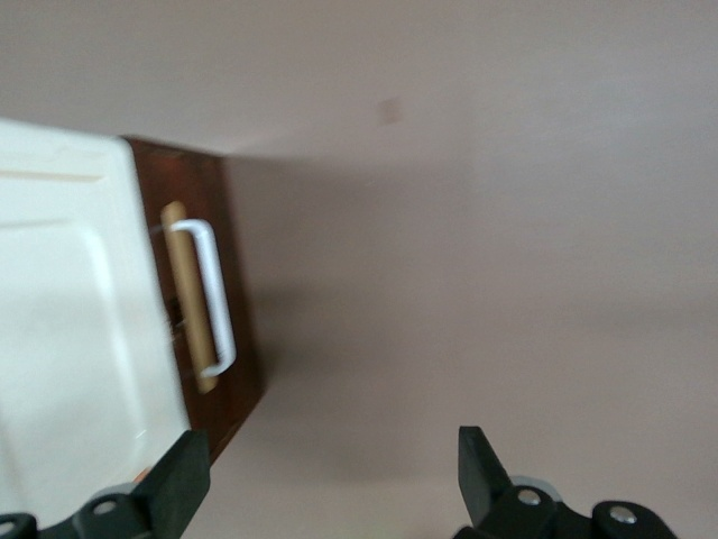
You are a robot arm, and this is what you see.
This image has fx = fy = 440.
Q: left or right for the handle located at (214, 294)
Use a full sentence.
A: Aligning the TCP with the handle located at (214, 294) requires a shift to the left.
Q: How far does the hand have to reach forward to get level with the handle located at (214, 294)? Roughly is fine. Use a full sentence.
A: Along where the gripper points, the separation between its tips and the handle located at (214, 294) is 0.33 m.
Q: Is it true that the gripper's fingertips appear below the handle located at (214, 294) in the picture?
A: Yes.
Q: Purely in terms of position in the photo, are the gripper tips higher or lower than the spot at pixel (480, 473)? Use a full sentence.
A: In the photo, the gripper tips appear higher than the spot at pixel (480, 473).
